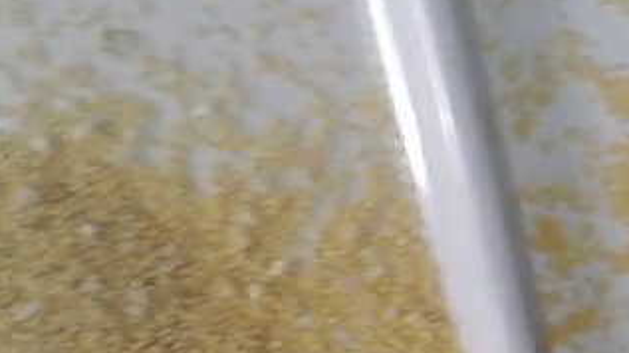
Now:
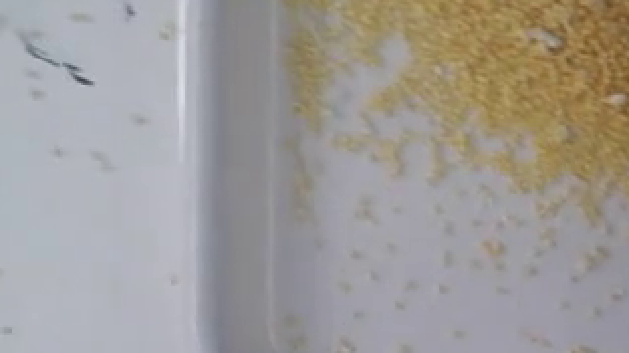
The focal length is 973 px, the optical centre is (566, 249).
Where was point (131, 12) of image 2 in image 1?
out of view
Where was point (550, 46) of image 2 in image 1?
out of view
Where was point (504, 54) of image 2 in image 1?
out of view
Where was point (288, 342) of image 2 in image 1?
out of view
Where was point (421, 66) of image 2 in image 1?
out of view
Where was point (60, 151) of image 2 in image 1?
out of view
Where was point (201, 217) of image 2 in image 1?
out of view
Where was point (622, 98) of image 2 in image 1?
out of view
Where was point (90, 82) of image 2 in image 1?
out of view
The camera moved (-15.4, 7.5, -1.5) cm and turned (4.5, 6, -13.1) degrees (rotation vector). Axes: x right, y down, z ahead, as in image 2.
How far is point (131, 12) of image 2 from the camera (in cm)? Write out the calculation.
Match in image 1: out of view, so can't triangulate
Estimated depth ~ 19.1 cm
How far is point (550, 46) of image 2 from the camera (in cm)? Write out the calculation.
Match in image 1: out of view, so can't triangulate
Estimated depth ~ 20.0 cm
